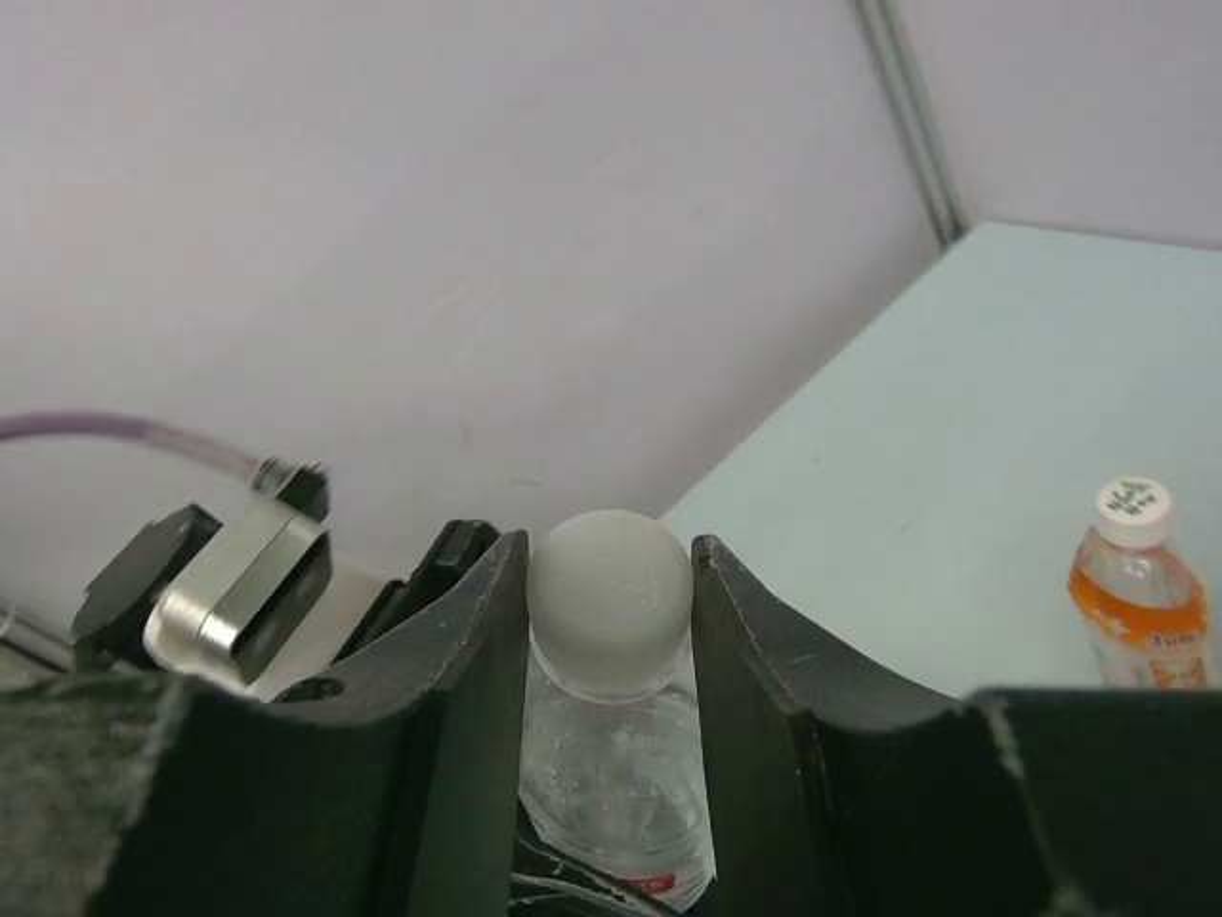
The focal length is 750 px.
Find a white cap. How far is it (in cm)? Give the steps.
Position in the image: (1135, 507)
Edge pixels: (1135, 478), (1135, 547)
Size in the image = 547 - 478 = 69 px
True size: about 3.2 cm
Distance = focal length * true size / size in the image = 750 * 3.2 / 69 = 34.8 cm
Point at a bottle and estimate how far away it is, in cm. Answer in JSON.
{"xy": [613, 765], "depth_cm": 17.1}
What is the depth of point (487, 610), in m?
0.102
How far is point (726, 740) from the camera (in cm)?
9.7
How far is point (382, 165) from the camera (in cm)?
64.7
